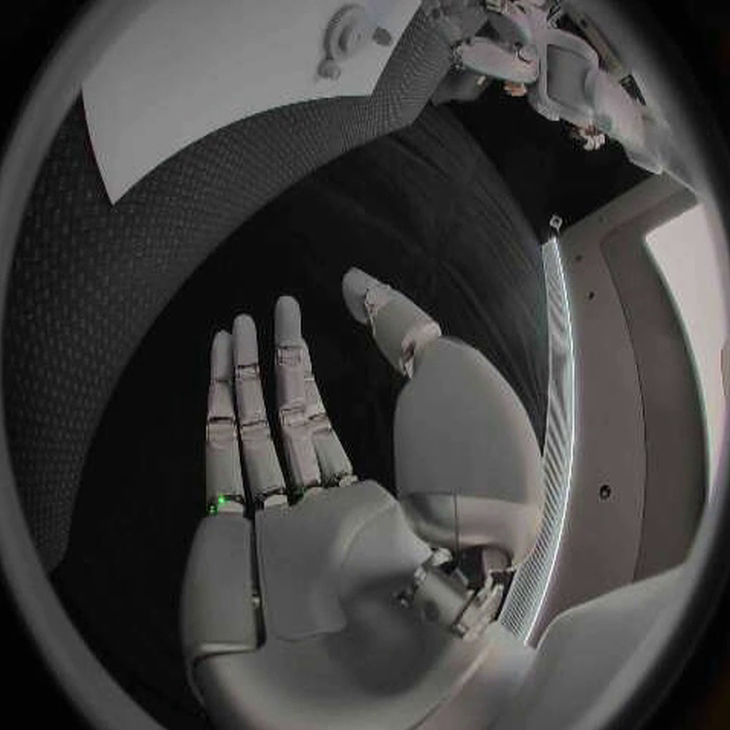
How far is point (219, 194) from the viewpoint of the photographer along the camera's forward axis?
158 mm

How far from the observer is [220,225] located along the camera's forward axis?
7.54 inches

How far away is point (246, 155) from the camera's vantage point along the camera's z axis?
15.3cm

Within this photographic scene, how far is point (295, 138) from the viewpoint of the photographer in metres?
0.199

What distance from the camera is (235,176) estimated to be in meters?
0.162

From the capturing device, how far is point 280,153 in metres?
0.197

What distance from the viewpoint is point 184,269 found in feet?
0.572
